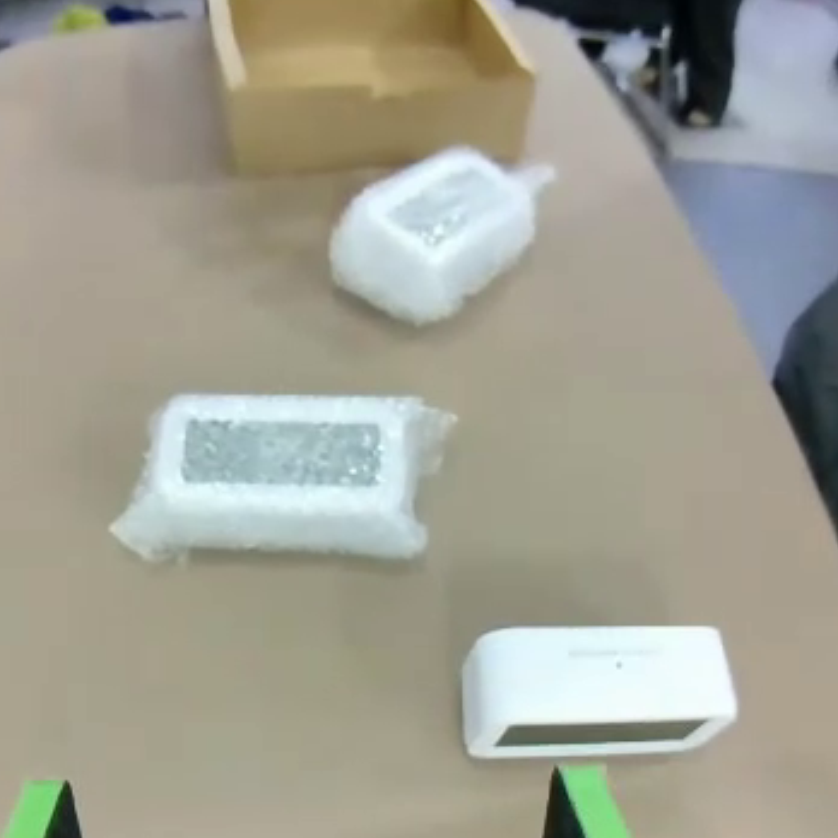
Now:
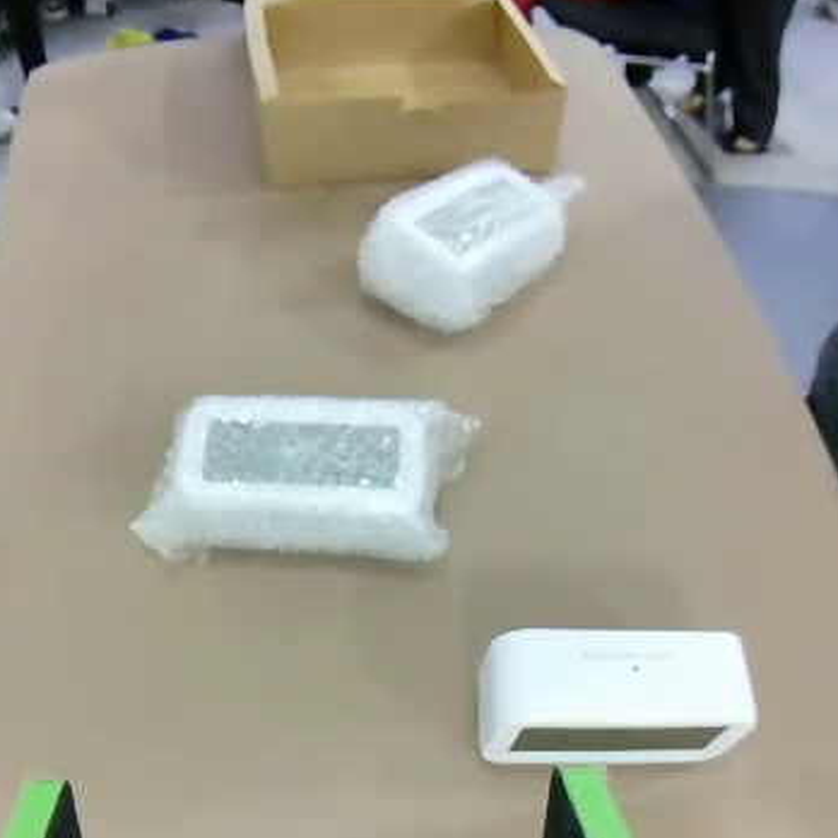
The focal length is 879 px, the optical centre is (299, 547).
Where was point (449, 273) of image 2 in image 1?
[422, 266]
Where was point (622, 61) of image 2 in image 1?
[576, 36]
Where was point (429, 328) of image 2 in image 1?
[402, 321]
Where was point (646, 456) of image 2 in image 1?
[620, 447]
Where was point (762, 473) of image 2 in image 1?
[733, 462]
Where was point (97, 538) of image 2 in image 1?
[74, 540]
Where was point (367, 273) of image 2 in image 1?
[338, 266]
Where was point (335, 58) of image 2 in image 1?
[300, 43]
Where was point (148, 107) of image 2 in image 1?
[110, 93]
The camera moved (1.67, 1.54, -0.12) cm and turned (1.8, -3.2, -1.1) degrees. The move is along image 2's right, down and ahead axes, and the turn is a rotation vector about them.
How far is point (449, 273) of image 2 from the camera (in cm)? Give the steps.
In image 1: (422, 266)
Lens distortion: too large to triangulate
Depth by eye: about 53.3 cm
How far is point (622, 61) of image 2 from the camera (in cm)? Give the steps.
In image 1: (576, 36)
Lens distortion: too large to triangulate
Depth by eye: about 227.4 cm
